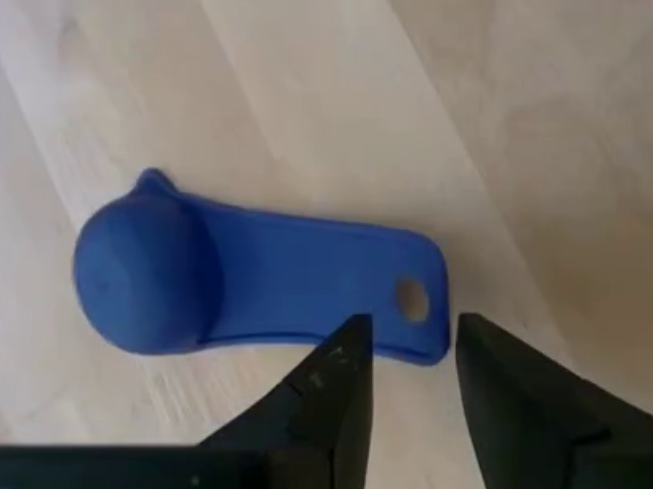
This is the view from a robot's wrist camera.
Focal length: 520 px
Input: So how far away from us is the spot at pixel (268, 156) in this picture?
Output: Approximately 139 mm.
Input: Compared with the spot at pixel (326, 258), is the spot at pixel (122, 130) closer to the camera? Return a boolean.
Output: False
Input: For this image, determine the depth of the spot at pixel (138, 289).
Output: Approximately 135 mm.
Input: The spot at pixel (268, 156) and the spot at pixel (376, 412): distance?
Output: Approximately 72 mm.
